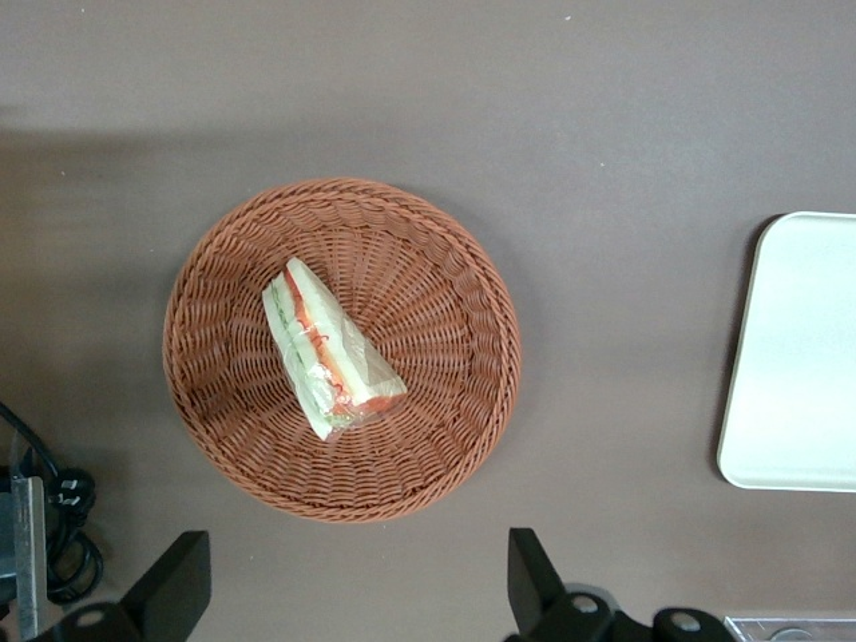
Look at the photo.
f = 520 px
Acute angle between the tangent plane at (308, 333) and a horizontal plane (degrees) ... 40
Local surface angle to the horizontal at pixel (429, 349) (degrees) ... 3
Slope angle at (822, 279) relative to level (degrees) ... 1
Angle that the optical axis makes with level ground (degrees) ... 79
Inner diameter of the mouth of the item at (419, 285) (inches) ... 10.7
